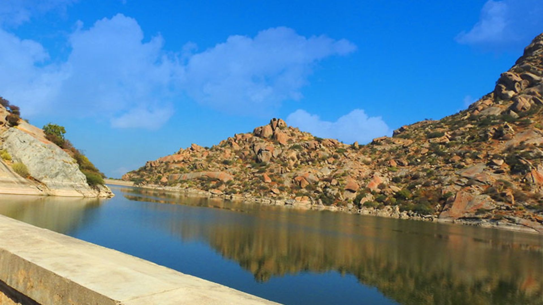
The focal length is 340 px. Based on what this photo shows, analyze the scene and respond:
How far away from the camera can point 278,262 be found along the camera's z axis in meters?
22.8

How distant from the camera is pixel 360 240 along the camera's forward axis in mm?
34156

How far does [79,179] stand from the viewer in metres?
51.2

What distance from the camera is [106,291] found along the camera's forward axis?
5.71 metres

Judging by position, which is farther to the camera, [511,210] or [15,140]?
[511,210]

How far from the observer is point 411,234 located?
138 feet

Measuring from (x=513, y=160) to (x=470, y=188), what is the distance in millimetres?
11327

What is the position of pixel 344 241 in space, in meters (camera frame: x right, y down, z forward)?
(7.03, 8.55, 32.81)

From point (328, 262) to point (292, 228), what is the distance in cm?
1526

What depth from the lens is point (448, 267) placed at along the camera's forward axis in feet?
81.8

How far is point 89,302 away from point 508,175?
254ft

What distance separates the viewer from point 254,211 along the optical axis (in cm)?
5697

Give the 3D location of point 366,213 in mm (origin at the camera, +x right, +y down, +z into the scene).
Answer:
(20593, 13350, 73812)

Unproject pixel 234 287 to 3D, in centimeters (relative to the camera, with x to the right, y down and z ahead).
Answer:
(-178, 646, 1623)

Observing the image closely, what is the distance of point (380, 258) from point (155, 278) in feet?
74.4

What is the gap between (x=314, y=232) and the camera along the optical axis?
37219mm

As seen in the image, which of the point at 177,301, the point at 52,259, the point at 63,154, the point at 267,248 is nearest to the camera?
the point at 177,301

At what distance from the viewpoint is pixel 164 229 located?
101ft

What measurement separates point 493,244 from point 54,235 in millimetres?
43417

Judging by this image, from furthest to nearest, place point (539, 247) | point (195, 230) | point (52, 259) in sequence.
point (539, 247) > point (195, 230) > point (52, 259)

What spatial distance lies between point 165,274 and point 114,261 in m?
1.57

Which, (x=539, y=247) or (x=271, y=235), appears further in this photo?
(x=539, y=247)

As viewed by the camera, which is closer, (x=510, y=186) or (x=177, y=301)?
(x=177, y=301)
